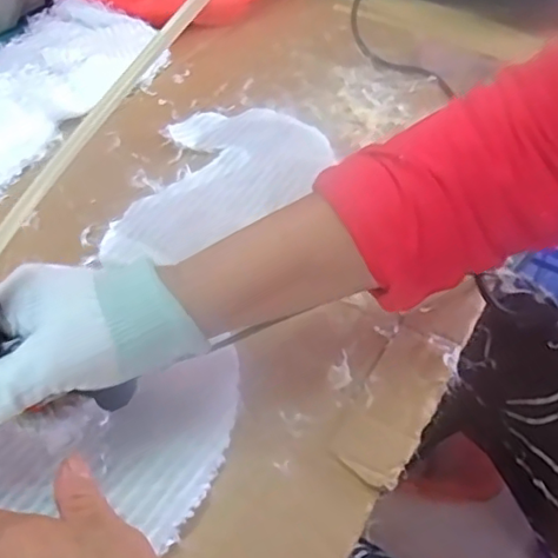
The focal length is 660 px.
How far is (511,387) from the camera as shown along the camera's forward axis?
0.60m

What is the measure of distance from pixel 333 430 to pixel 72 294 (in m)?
0.15

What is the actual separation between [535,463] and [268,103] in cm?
36.9

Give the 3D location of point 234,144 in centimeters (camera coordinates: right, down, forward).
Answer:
(-3.6, -10.9, 52.9)

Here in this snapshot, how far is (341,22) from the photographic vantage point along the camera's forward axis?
71.4cm

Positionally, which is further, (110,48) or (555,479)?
(110,48)

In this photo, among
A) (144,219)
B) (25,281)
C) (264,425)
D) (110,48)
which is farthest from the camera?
(110,48)

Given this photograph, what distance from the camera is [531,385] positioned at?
585mm

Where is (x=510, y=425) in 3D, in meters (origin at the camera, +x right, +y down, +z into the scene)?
(0.187, 0.119, 0.581)

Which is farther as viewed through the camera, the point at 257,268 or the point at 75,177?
the point at 75,177

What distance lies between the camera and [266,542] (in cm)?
29.6

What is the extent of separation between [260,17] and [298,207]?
1.589 feet

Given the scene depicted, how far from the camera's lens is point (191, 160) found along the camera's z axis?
0.52m

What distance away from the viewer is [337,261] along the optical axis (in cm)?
31.1

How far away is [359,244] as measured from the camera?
311mm

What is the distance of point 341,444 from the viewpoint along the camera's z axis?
33.3 centimetres

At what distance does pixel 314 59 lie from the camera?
651 millimetres

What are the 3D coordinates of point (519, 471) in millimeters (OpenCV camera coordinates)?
(193, 156, 579)

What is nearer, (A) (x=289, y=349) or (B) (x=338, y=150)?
(A) (x=289, y=349)

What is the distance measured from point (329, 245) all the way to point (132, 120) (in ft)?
1.06

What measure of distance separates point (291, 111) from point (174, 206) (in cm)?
16.5

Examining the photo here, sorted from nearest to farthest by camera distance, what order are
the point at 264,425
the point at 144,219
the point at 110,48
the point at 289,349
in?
the point at 264,425 < the point at 289,349 < the point at 144,219 < the point at 110,48

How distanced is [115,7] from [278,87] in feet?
0.71
